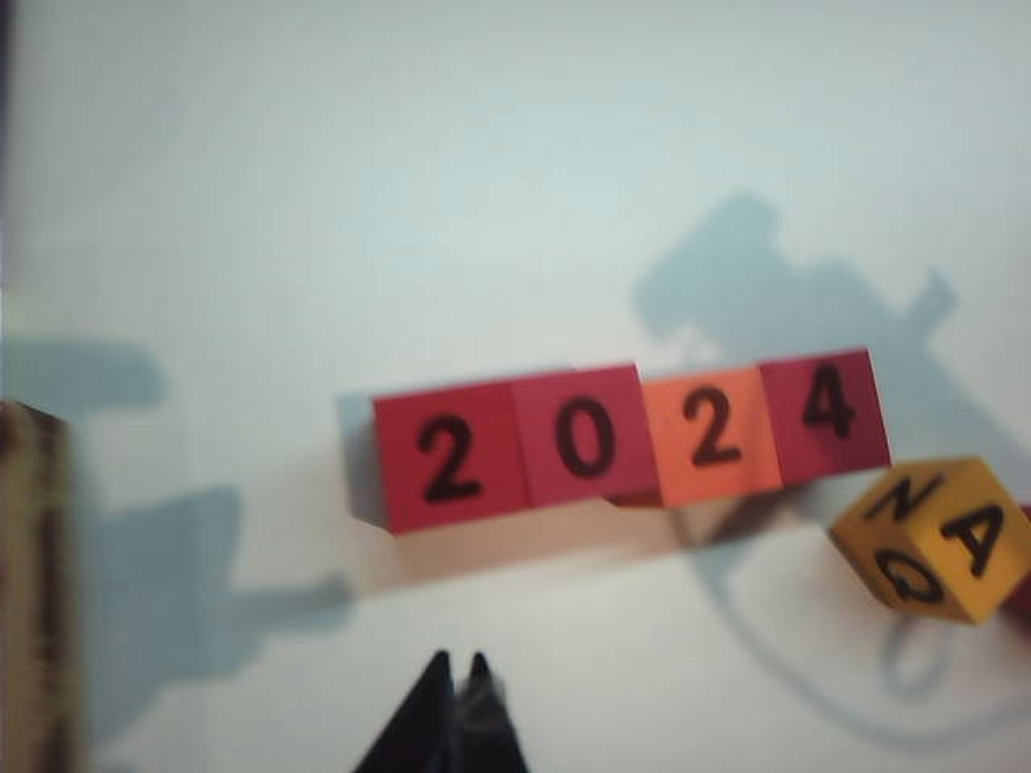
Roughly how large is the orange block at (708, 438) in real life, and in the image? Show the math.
Actual size ~ 4.8 cm
Edge pixels: (699, 374), (718, 497)
Apparent size = sqrt((718 - 699)**2 + (497 - 374)**2) = 124 px
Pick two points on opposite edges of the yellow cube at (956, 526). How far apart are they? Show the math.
Actual size ~ 7.3 cm
Edge pixels: (880, 598), (1001, 485)
Apparent size = sqrt((1001 - 880)**2 + (598 - 485)**2) = 166 px
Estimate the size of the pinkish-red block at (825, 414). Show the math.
Actual size ~ 4.7 cm
Edge pixels: (814, 357), (837, 472)
Apparent size = sqrt((837 - 814)**2 + (472 - 357)**2) = 117 px
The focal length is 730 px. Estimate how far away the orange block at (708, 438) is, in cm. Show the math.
Depth = focal length * actual size / apparent size = 730 * 4.8 / 124 = 28.3 cm
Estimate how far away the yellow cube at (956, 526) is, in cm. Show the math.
Depth = focal length * actual size / apparent size = 730 * 7.3 / 166 = 32.1 cm
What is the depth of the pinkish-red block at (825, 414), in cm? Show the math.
Depth = focal length * actual size / apparent size = 730 * 4.7 / 117 = 29.3 cm
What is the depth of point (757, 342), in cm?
35.2
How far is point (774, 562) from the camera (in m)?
0.335
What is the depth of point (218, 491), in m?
0.292
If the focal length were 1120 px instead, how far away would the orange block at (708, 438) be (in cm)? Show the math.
Depth = focal length * actual size / apparent size = 1120 * 4.8 / 124 = 43.4 cm
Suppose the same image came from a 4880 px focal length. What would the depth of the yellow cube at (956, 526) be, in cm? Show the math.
Depth = focal length * actual size / apparent size = 4880 * 7.3 / 166 = 214.6 cm
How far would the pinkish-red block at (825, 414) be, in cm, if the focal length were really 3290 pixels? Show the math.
Depth = focal length * actual size / apparent size = 3290 * 4.7 / 117 = 132.2 cm
